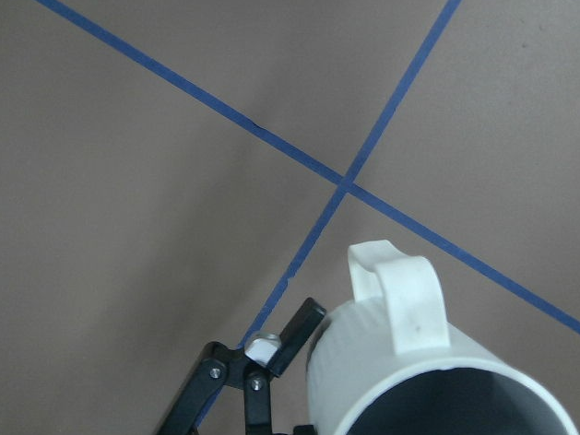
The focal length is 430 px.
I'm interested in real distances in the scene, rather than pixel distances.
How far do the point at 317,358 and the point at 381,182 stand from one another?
234 mm

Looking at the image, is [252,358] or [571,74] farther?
[571,74]

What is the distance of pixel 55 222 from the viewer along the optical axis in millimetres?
396

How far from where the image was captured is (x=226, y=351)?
220 mm

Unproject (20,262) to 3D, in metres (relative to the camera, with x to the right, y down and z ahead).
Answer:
(-0.252, 0.042, 0.400)

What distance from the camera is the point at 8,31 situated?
380mm

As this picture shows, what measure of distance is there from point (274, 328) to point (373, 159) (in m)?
0.183

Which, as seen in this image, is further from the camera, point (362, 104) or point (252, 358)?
point (362, 104)

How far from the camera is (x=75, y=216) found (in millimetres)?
396

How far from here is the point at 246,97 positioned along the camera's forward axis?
38.5 cm

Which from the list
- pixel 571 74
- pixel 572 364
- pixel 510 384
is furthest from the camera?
pixel 572 364

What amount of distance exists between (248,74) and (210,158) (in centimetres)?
8.2

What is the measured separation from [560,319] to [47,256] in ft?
1.592

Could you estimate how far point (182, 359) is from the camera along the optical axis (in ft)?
1.342

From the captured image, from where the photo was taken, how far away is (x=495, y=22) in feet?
1.237

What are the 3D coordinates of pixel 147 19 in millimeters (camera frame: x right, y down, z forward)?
(-125, -174, 379)

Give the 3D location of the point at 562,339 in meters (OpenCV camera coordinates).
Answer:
(0.259, 0.116, 0.405)

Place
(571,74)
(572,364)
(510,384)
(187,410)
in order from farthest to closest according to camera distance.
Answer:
(572,364)
(571,74)
(187,410)
(510,384)

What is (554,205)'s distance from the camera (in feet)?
1.288

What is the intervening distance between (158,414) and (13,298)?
0.579ft

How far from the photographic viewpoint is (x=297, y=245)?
1.306 feet

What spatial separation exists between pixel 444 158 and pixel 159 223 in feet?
0.877

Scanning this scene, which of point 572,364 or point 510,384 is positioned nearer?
point 510,384
